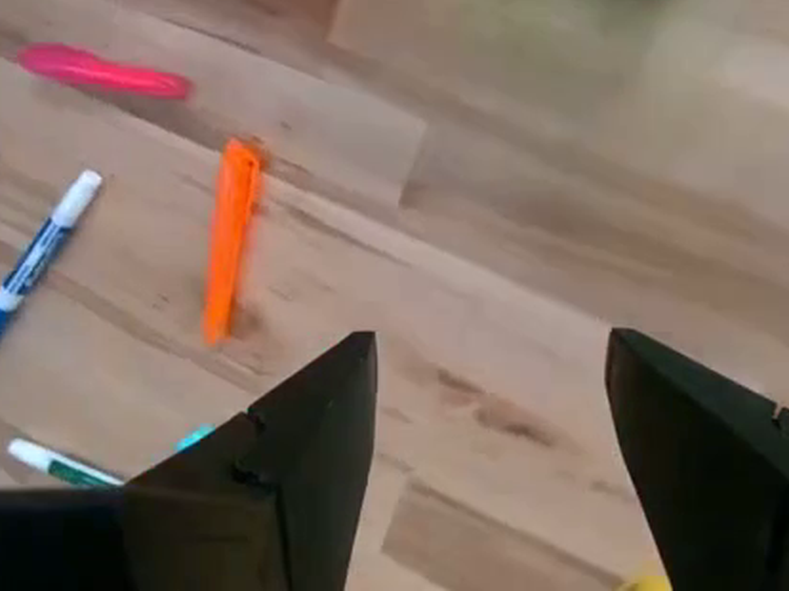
Query: Suppose the orange marker at column 241, row 161 is dragged straight away from the red marker at column 61, row 63. Which way does it move in the camera's view, right or left?
Result: Right
Query: If you covered the left half of this photo with your hand, would most of the orange marker at column 241, row 161 still be visible?
Result: No
Query: In OpenGL-style texture coordinates with v = 0 at the bottom of the image, which has the smaller v, the red marker at column 61, row 63 or the orange marker at column 241, row 161?
Result: The orange marker
Query: Cropping in from just one edge, from which edge, bottom or top, would the red marker at column 61, row 63 survive longer than the orange marker at column 241, row 161?
Result: Bottom
Query: Gripper yanks the red marker at column 61, row 63 sideways, camera view: which way does it go, right or left?
Result: Right
